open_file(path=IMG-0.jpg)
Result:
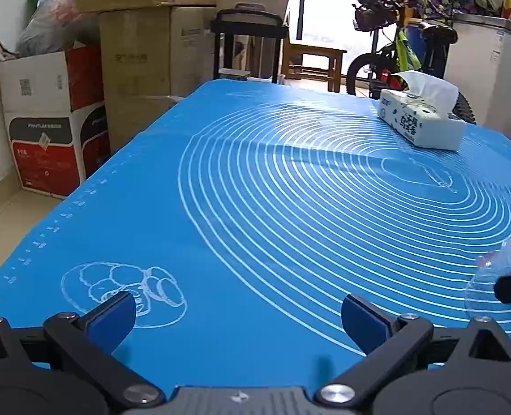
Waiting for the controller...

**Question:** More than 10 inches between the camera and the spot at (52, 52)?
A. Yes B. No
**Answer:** A.

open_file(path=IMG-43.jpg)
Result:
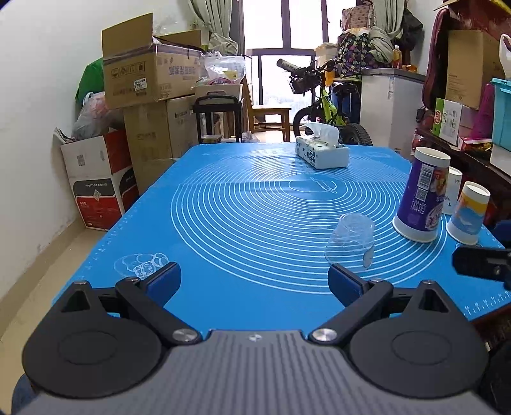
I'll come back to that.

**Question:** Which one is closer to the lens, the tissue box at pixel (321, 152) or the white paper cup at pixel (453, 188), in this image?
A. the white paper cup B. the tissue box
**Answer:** A.

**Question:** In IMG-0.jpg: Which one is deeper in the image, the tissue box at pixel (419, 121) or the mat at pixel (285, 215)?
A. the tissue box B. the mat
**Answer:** A.

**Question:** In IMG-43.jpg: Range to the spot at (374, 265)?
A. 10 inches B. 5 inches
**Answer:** A.

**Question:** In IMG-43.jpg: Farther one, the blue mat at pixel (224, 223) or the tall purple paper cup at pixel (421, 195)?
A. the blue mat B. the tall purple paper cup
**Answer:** A.

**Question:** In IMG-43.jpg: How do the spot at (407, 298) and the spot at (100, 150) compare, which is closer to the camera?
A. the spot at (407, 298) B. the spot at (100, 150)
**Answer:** A.

